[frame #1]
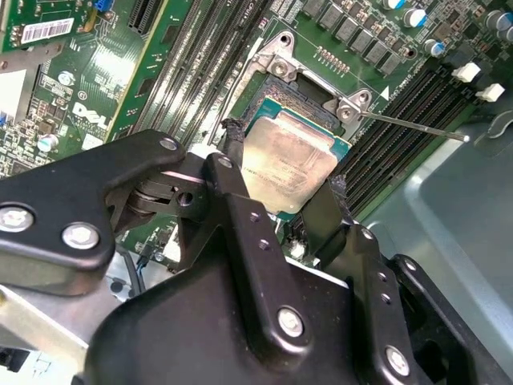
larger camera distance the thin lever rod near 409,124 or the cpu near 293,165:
the thin lever rod
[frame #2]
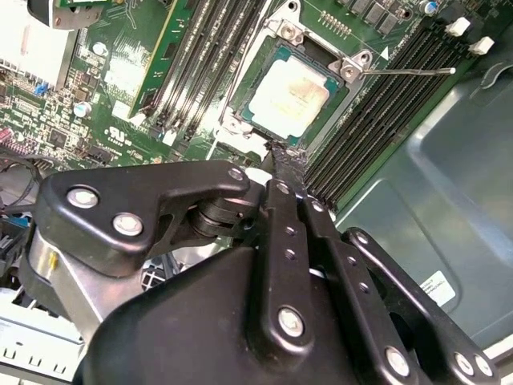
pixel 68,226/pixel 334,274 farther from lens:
pixel 334,274
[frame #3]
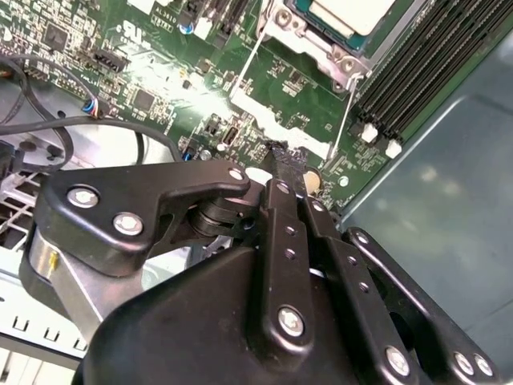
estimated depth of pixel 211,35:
6.7 in
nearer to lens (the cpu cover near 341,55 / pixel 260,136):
the cpu cover near 341,55
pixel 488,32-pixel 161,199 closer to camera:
pixel 161,199
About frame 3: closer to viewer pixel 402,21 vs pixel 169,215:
pixel 169,215
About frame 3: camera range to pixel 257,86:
7.8 in
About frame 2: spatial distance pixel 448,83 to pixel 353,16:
3.1 in
